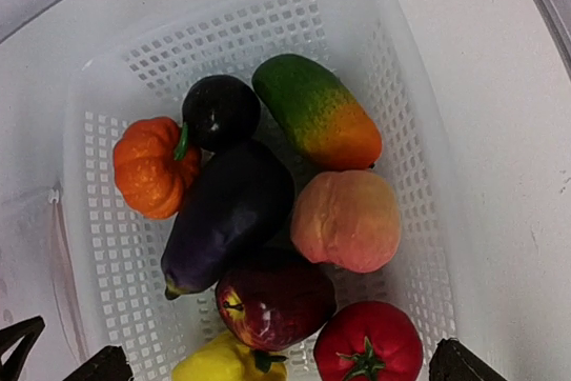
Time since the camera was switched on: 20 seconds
Which has more distance from the camera: the green-orange mango located at (319,111) or the peach located at (344,220)?
Answer:
the green-orange mango
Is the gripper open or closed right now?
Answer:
It looks open.
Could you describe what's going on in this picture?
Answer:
A pale plastic basket with small square holes holds a colourful mix of fruit and vegetables that may be toys. There's a little pumpkin, an eggplant, a mango, a peach, an apple, a tomato, a round dark item and something yellow at the bottom edge. Dark gripper tips show at the lower corners, and the basket sits against a whitish surface.
how far the green-orange mango located at (319,111) from the dark red apple located at (273,302)
Answer:
about 14 cm
what is distance between the yellow pepper located at (228,376) and the peach located at (344,220)
Answer:
about 14 cm
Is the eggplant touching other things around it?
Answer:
Yes, it is.
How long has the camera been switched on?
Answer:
The camera has been on for 20 seconds.
gripper aperture needed for the peach located at (344,220)?
Answer:
about 7 cm
